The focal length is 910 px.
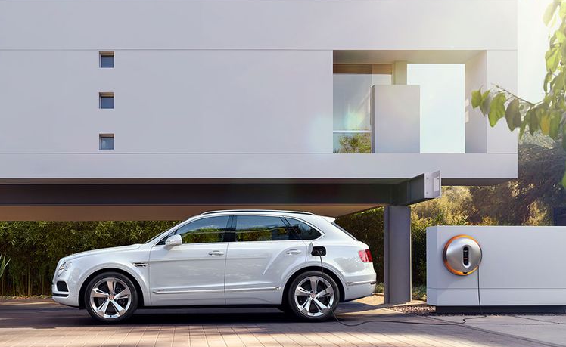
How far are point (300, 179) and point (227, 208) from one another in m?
2.01

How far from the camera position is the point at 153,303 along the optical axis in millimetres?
13775

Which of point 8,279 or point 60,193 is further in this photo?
point 8,279

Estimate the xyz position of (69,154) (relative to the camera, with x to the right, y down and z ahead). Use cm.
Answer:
(-434, -39, 1849)

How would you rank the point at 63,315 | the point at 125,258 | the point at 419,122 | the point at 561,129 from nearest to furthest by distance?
the point at 561,129, the point at 125,258, the point at 63,315, the point at 419,122

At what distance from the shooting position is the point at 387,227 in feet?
65.5

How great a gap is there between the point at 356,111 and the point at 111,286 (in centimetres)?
789

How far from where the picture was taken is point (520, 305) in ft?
54.7

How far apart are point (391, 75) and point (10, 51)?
8.20 meters

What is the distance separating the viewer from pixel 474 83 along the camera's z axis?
1942cm

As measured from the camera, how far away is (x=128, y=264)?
13.6 m

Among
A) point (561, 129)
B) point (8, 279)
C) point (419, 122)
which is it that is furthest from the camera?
point (8, 279)

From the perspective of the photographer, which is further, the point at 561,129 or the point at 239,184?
the point at 239,184

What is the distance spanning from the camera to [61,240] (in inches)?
1118

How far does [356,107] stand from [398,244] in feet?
10.1

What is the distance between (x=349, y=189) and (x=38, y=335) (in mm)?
9565

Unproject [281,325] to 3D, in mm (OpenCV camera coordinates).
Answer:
(-18, 2275, 13670)

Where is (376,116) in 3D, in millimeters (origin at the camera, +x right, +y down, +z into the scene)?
(1956, -1205, 19171)

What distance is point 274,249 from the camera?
548 inches

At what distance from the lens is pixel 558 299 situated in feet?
54.9

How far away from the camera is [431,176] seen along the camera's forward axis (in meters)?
16.7

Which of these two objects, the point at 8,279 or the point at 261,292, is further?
the point at 8,279

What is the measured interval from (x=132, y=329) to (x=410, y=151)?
8.38 m
